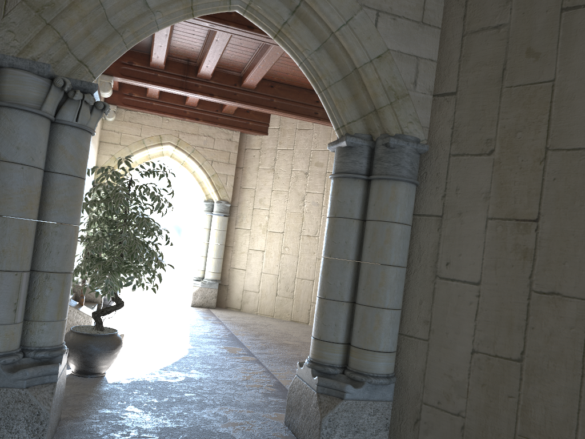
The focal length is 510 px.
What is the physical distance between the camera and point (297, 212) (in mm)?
8008

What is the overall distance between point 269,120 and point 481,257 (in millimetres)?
6292

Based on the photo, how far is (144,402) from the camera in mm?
3201

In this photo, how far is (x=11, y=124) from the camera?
7.06ft

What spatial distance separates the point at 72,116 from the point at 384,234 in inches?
65.2

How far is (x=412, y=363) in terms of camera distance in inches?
110

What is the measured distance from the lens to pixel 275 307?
8055 mm

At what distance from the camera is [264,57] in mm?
5574

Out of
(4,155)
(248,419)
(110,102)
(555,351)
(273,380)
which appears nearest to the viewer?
(4,155)

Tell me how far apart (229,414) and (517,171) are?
2194 millimetres

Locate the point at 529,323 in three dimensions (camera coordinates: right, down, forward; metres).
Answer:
(1.12, 0.38, 2.40)

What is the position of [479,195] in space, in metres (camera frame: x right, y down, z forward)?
(0.97, -0.25, 2.63)

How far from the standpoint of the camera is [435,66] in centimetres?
281

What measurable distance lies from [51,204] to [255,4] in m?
1.45

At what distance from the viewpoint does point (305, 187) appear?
7981 millimetres

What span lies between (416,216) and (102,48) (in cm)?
185

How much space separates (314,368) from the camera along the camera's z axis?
2.82m

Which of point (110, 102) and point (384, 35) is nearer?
point (384, 35)

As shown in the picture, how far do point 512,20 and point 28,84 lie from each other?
2359 millimetres

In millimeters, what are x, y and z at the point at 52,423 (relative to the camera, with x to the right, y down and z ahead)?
(-1127, 850, 2381)

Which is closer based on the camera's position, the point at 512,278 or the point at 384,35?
the point at 512,278

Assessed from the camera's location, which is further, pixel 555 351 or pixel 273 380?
pixel 273 380

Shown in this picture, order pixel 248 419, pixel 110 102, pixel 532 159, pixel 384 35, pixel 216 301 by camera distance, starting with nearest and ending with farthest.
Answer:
pixel 532 159
pixel 384 35
pixel 248 419
pixel 110 102
pixel 216 301
